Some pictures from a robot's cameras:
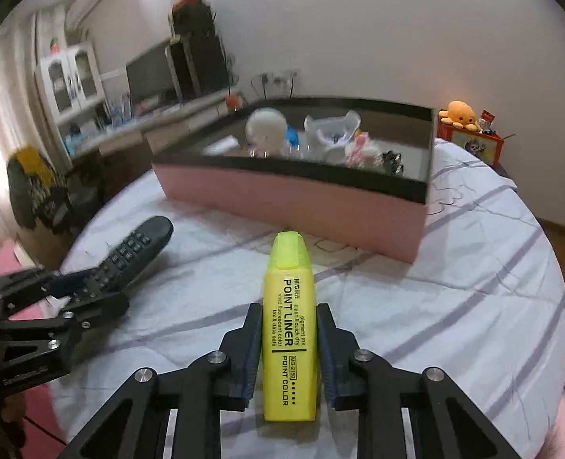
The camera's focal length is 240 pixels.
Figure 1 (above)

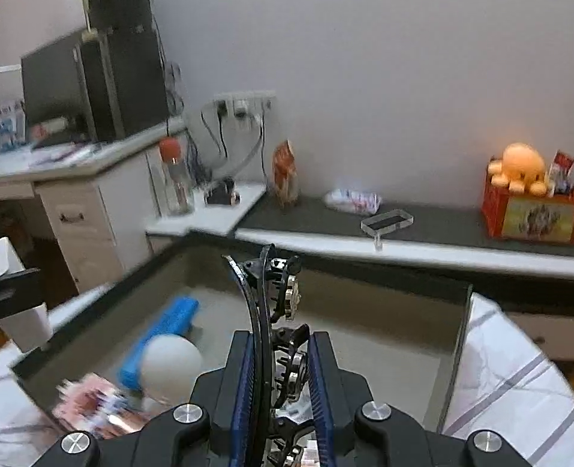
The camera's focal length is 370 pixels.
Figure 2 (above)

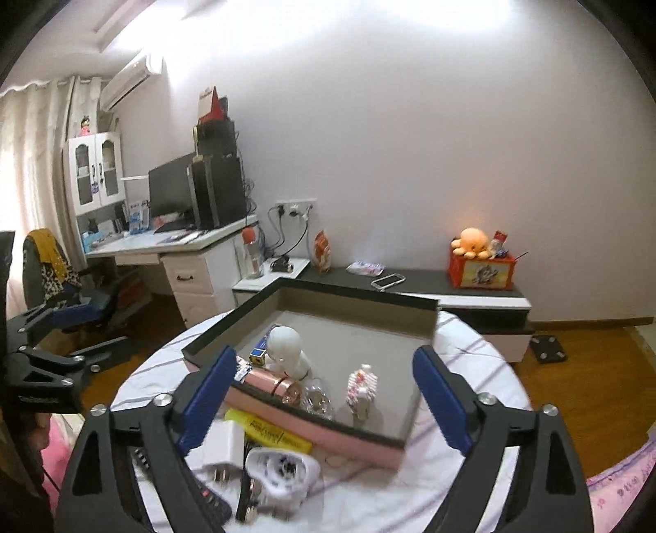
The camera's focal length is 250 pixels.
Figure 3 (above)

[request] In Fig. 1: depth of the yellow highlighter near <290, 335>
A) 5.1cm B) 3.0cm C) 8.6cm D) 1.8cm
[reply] C
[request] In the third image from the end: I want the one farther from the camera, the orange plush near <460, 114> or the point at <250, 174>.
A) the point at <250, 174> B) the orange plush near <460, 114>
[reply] B
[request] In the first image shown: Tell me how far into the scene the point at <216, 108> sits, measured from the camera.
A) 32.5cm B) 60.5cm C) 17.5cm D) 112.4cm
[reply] D
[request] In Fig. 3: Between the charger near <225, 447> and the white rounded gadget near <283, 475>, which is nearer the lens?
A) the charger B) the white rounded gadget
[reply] B
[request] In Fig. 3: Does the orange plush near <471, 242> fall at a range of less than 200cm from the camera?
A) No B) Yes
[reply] B
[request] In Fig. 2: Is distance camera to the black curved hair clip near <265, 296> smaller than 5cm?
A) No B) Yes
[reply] A
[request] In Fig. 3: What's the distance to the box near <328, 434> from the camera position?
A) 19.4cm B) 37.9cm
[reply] A
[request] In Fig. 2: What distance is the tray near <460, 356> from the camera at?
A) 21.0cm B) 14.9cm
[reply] A
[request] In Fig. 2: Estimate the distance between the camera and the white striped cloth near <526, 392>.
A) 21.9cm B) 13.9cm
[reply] A
